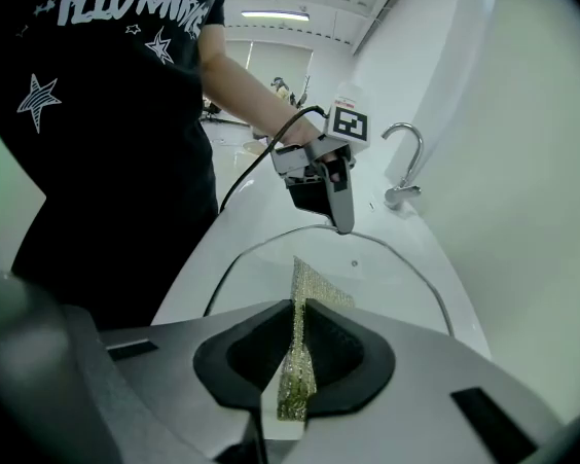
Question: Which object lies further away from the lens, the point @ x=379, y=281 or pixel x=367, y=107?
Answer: pixel x=367, y=107

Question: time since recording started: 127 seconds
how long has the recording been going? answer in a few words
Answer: 127 seconds

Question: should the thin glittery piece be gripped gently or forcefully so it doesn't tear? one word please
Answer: gently

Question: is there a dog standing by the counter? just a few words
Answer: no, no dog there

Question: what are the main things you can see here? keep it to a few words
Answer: sink, faucet, grippers, person, glittery gold piece

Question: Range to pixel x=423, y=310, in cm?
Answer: 17.9 cm

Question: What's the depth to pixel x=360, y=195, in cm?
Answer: 55.7 cm

